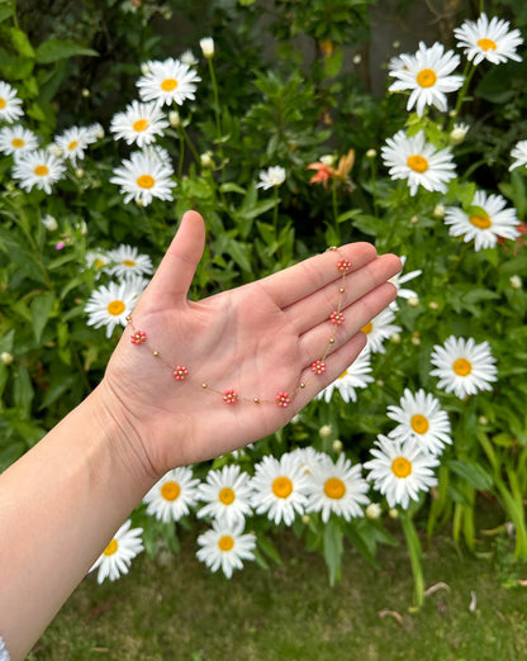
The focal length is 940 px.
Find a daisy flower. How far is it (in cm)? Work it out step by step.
Pixel: (483, 220)
Endpoints: (445, 222), (518, 220)
Size in pixels = sqrt((518 - 445)**2 + (222 - 220)**2) = 73 px
Real size ~ 7.8 cm
Distance from the camera = focal length * real size / size in pixels = 940 * 7.8 / 73 = 100.4 cm
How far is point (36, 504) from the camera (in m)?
0.801
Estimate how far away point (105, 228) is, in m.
1.170
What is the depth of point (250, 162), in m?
1.188
